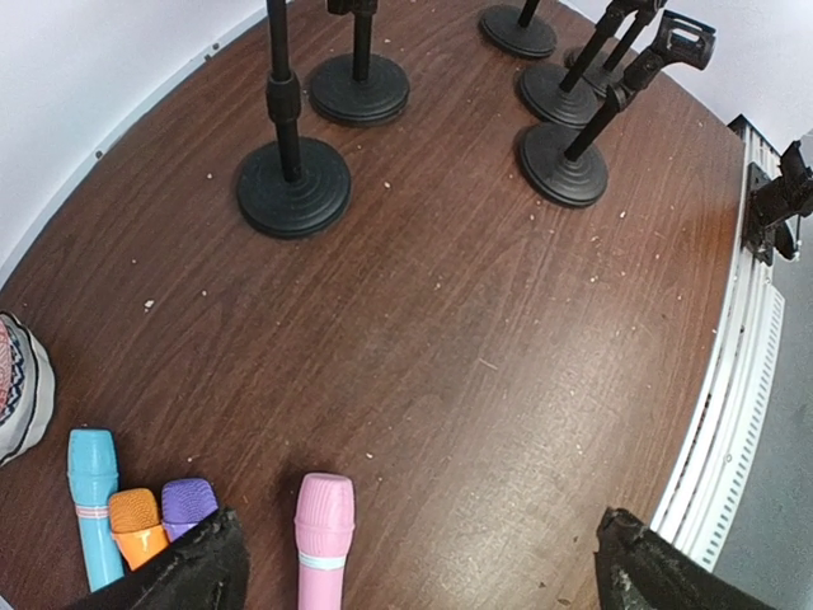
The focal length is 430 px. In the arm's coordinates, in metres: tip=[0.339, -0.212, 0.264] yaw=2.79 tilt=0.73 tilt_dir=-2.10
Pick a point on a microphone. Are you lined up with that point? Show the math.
Microphone: at (325, 511)
Where the gripper would land, going straight down: (373, 472)
Offset right in the picture: about -0.037 m
Offset up in the picture: about -0.027 m
Picture right, in the arm's axes = (cos(yaw), sin(yaw)) = (cos(2.79), sin(2.79)) = (-0.939, 0.344)
Picture up, in the arm's axes = (-sin(yaw), cos(yaw)) = (-0.344, -0.939)
Move = offset right * picture right + offset up * picture up = -0.037 * (-0.939, 0.344) + (-0.027) * (-0.344, -0.939) = (0.044, 0.013) m
Target = tip + move = (0.339, -0.212) + (0.044, 0.013) = (0.383, -0.199) m
Length of the move = sqrt(0.044^2 + 0.013^2) = 0.046 m
Lined up (within 0.02 m)? 0.046 >= 0.02, so no
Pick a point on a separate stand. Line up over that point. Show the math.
Separate stand: at (295, 178)
Where the gripper would land, going straight down: (373, 472)
Offset right in the picture: about -0.081 m
Offset up in the picture: about 0.248 m
Picture right, in the arm's axes = (cos(yaw), sin(yaw)) = (cos(2.79), sin(2.79)) = (-0.939, 0.344)
Picture up, in the arm's axes = (-sin(yaw), cos(yaw)) = (-0.344, -0.939)
Move = offset right * picture right + offset up * picture up = -0.081 * (-0.939, 0.344) + 0.248 * (-0.344, -0.939) = (-0.009, -0.261) m
Target = tip + move = (0.339, -0.212) + (-0.009, -0.261) = (0.330, -0.473) m
Length of the move = sqrt((-0.009)^2 + (-0.261)^2) = 0.261 m
Already lined up (within 0.02 m)? 0.261 >= 0.02, so no
